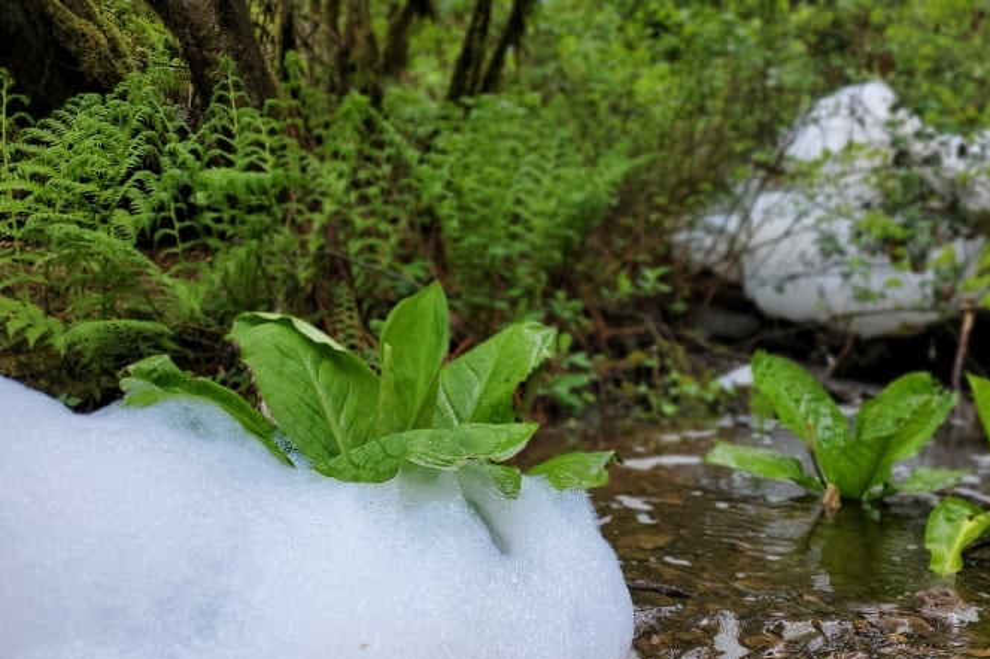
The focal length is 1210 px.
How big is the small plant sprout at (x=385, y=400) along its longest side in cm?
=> 50 centimetres.
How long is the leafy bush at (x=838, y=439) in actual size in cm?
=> 37 centimetres.
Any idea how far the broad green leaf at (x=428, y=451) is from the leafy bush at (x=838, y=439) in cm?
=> 88 centimetres.
